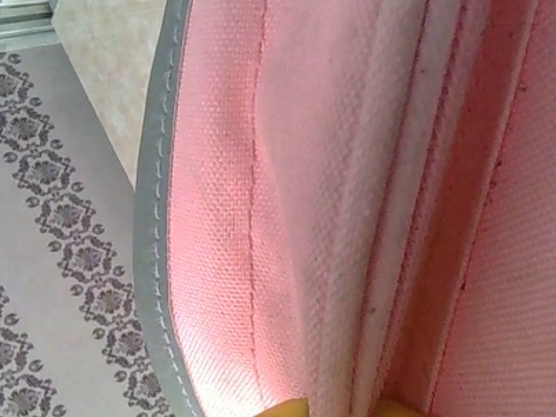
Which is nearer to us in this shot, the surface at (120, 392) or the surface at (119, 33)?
The surface at (119, 33).
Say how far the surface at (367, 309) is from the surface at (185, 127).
2.0 in.
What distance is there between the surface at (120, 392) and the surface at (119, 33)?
16.7 in.
